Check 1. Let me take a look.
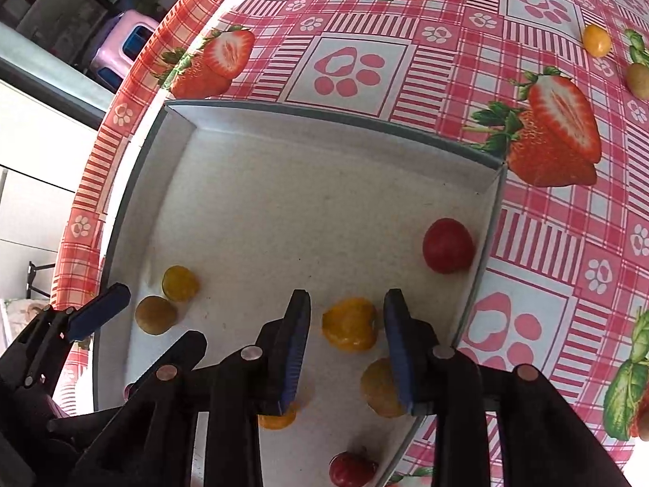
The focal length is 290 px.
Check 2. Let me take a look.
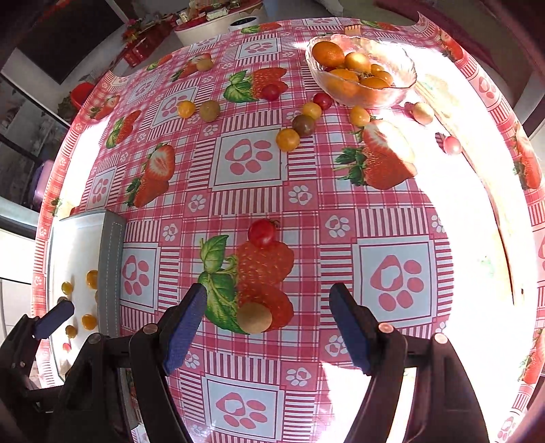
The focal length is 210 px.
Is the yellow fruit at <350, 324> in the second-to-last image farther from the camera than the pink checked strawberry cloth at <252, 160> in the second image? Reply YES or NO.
NO.

